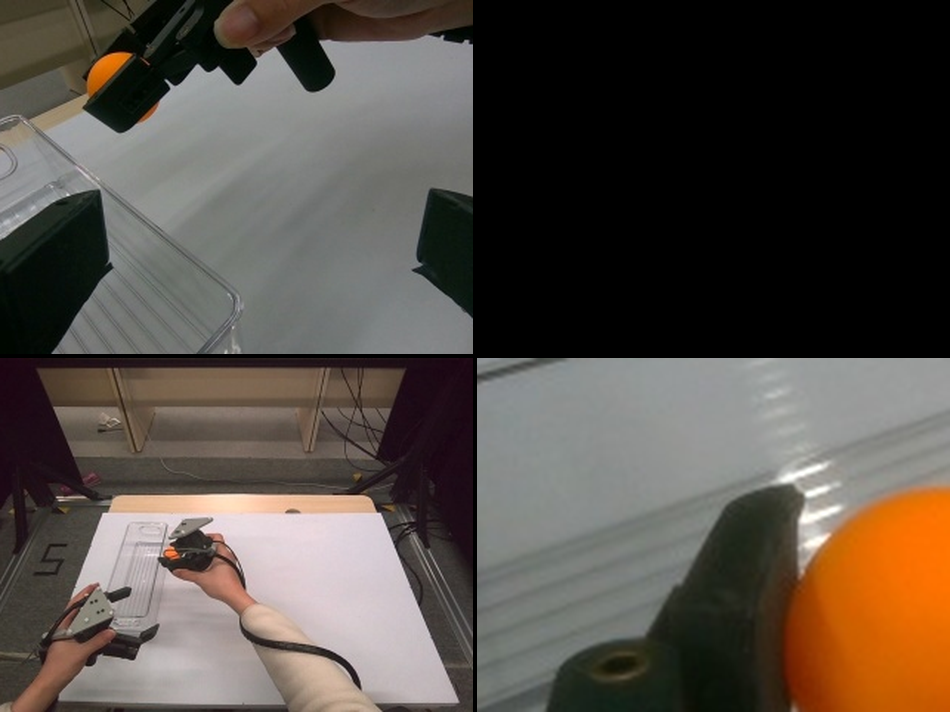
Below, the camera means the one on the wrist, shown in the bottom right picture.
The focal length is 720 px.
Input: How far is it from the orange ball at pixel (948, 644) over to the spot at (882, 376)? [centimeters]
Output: Looks like 20.0 cm.
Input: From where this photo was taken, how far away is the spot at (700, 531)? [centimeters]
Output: 24.7 cm from the camera.
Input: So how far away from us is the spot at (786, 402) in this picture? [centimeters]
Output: The spot at (786, 402) sits about 24.6 cm away.
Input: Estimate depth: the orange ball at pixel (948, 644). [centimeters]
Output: That's 6.5 cm.
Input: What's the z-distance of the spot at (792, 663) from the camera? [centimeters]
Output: About 8.3 cm.
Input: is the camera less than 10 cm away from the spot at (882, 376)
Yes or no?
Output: No
